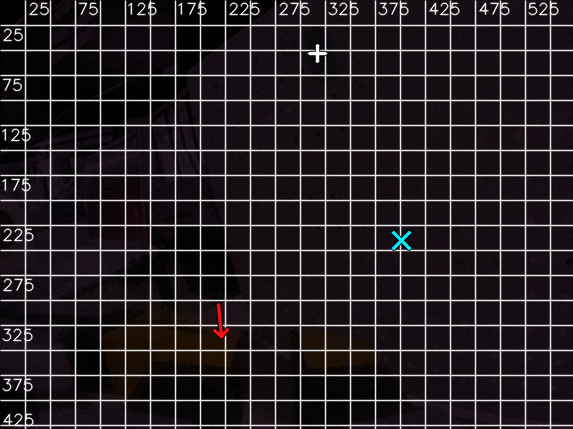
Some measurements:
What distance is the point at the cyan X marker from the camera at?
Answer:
Estimated at 24.8 centimeters.
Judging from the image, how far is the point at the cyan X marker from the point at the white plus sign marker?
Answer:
About 15.3 centimeters.
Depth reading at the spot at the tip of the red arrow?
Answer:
Maybe 9.8 centimeters.
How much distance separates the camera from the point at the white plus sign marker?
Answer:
Somewhere near 24.8 centimeters.
